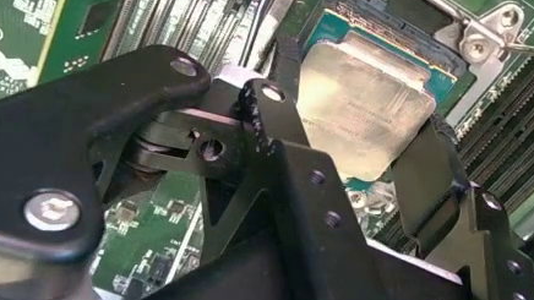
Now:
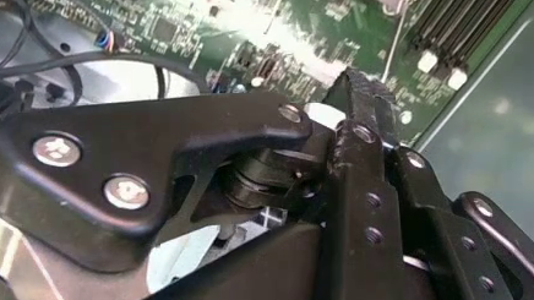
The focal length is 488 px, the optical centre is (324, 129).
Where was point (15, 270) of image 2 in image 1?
on the gripper
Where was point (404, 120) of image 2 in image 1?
out of view
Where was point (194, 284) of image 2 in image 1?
on the gripper
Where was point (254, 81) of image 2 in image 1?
hidden
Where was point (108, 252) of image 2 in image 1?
on the gripper
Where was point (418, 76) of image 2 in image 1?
hidden
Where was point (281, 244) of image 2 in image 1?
on the gripper
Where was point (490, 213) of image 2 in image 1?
on the gripper
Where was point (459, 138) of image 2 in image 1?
out of view
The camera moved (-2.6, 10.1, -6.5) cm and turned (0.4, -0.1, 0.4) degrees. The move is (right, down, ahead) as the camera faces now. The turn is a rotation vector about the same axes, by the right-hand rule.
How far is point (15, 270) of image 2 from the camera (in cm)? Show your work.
Same point in image 1: it moves with the camera, so can't triangulate
Depth ≈ 6.8 cm
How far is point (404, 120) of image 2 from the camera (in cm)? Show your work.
Same point in image 1: out of view, so can't triangulate
Depth ≈ 29.7 cm
